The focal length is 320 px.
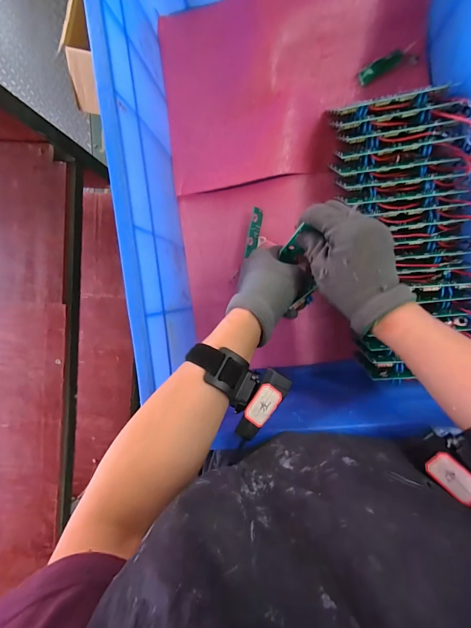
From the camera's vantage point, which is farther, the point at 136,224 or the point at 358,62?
the point at 358,62

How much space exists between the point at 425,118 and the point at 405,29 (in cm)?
16.9

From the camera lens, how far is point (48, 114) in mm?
1367

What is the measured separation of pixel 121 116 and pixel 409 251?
359mm

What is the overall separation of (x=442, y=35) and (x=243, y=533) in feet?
1.944

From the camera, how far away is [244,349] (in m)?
0.307

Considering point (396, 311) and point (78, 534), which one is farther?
point (396, 311)

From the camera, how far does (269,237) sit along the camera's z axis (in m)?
0.499

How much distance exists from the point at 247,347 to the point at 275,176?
0.290 m

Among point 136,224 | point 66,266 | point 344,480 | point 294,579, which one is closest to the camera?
point 294,579

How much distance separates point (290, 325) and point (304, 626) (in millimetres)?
377

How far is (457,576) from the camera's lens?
146 millimetres

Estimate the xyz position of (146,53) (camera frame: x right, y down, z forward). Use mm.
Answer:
(-120, -352, 433)

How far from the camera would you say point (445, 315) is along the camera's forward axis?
15.15 inches

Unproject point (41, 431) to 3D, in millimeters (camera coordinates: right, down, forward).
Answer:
(-481, 291, 798)

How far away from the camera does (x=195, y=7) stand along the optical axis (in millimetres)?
483

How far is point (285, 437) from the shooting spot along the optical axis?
287mm

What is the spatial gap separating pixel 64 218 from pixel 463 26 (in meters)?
0.788

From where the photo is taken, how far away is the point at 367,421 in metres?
0.325

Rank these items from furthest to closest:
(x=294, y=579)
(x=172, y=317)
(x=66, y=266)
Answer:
(x=66, y=266)
(x=172, y=317)
(x=294, y=579)

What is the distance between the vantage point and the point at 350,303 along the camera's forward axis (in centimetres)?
29.2

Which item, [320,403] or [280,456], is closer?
[280,456]

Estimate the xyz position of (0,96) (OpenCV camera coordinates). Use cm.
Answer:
(-41.3, -38.3, 56.6)
